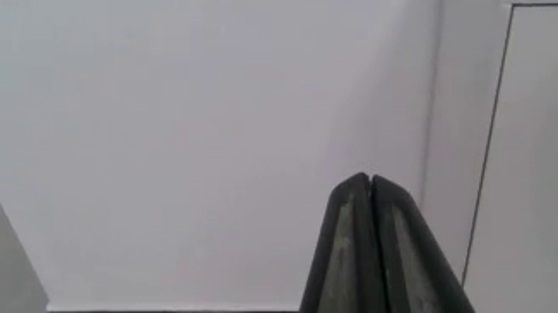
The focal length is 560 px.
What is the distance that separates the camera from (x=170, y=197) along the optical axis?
726 millimetres

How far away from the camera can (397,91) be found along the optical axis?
60.8 cm

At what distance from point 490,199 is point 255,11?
0.951 ft

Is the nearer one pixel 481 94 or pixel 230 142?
pixel 481 94

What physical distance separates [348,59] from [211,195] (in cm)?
25.4

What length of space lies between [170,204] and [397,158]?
0.295 meters

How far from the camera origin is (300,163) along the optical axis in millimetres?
682

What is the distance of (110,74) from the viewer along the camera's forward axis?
61.9 centimetres

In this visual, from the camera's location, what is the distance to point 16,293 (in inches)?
37.35

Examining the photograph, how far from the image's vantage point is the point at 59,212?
2.468ft

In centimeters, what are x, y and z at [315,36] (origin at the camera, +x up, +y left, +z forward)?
(11.9, -3.9, 57.9)

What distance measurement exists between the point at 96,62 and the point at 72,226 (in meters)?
0.259

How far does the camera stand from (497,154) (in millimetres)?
409

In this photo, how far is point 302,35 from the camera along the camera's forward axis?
22.83 inches

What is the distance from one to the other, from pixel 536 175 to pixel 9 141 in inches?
22.61

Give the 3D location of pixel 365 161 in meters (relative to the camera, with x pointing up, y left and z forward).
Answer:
(-0.007, -0.106, 0.675)

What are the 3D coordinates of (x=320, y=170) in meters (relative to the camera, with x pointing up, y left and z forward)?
(-0.018, -0.053, 0.686)

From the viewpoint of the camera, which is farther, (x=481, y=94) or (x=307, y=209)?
(x=307, y=209)

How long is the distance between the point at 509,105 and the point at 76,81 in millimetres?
448

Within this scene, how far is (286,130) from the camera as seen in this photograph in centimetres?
65.2

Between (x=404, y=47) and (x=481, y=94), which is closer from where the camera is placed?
(x=481, y=94)
